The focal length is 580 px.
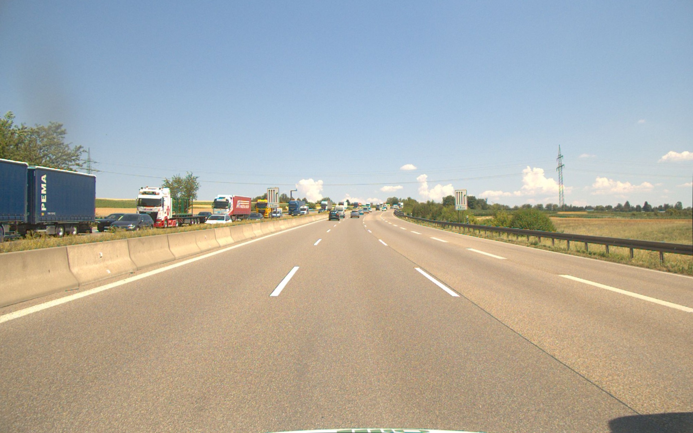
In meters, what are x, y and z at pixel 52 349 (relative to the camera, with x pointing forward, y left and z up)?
(6.61, 3.40, -1.48)

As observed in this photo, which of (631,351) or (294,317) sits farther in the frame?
(294,317)

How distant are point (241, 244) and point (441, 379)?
24234 millimetres

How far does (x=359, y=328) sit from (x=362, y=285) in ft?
15.7

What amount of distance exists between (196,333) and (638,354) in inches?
213

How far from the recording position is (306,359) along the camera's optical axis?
6.31m

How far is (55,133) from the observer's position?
7212cm

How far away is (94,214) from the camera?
133 ft

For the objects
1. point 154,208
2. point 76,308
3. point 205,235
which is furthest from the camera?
point 154,208

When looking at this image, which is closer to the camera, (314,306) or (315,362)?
(315,362)

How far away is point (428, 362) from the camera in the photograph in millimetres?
6221

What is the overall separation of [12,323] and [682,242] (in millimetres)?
18312

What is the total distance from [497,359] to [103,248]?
34.8 feet

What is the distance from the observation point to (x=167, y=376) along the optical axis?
18.3 ft

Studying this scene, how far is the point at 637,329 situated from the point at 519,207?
38.7m

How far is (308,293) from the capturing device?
11.4 m

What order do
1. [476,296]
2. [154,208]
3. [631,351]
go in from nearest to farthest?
[631,351] < [476,296] < [154,208]

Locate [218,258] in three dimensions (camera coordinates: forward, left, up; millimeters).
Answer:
(20249, 4629, -1493)

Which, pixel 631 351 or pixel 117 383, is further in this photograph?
pixel 631 351

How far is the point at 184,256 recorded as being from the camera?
789 inches

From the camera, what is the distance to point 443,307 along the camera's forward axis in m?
9.83

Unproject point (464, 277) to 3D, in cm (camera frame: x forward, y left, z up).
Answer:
(1483, -286, -156)

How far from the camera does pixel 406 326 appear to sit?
8160 millimetres
